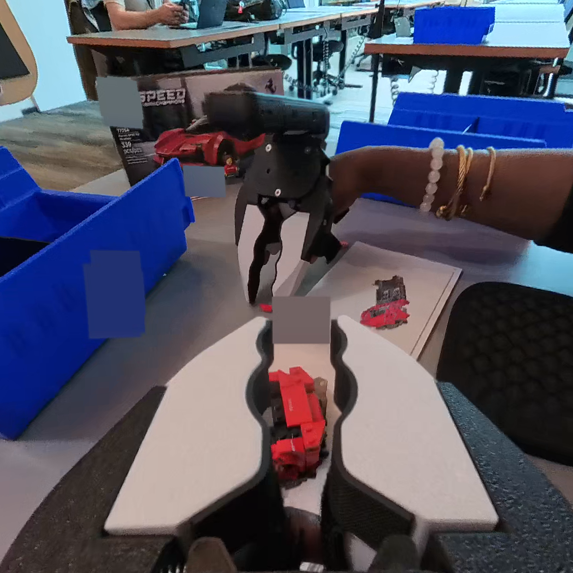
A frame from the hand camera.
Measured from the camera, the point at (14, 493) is 22.0 centimetres away.
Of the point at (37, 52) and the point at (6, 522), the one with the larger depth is the point at (37, 52).
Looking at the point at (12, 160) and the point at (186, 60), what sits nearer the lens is the point at (12, 160).
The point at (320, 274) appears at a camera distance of 41.3 centimetres.
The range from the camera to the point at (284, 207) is 37.7 centimetres.
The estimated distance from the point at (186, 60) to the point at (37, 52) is 315.5 centimetres.
